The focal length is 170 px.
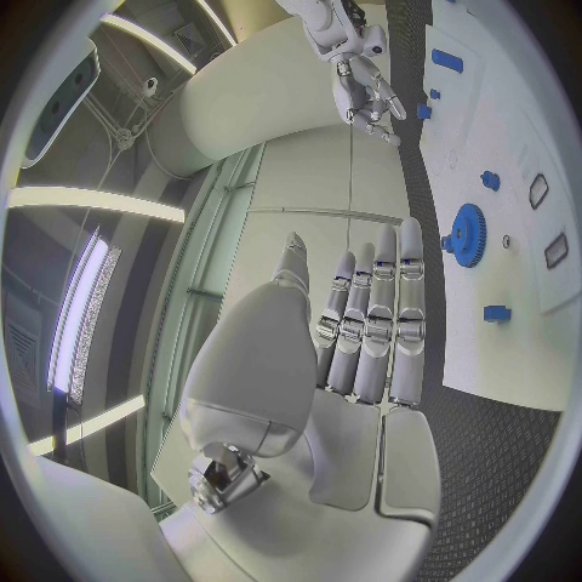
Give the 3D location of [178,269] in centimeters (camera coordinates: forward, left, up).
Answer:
(129.3, 104.9, 17.7)

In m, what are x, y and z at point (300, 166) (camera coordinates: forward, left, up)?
(1.155, -0.056, 0.808)

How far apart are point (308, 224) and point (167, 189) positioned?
1.599 metres

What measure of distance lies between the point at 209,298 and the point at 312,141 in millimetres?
1423

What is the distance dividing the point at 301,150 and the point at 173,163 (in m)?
1.304

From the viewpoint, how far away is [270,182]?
1222 millimetres

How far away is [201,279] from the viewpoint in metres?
1.429

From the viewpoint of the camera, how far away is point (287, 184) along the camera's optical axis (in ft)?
3.811

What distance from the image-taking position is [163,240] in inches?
50.70

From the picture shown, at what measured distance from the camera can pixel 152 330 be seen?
1.131 metres

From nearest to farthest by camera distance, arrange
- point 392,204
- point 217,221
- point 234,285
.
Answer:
point 392,204, point 234,285, point 217,221

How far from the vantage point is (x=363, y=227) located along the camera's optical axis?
0.936 meters

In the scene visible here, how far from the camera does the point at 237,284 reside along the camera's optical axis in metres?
1.150

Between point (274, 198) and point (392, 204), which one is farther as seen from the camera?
point (274, 198)

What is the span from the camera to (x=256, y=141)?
1195mm

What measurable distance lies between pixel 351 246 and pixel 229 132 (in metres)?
1.273

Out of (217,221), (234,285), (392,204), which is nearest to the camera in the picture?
(392,204)

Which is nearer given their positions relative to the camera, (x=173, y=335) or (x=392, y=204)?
(x=392, y=204)

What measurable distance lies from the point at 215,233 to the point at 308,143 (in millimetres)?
1106

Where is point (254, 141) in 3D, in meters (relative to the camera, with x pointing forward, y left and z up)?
(1.191, 0.344, 1.081)

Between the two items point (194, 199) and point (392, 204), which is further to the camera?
point (194, 199)

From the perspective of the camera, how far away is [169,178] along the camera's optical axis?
1346 mm

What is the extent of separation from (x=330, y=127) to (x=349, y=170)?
46.9cm
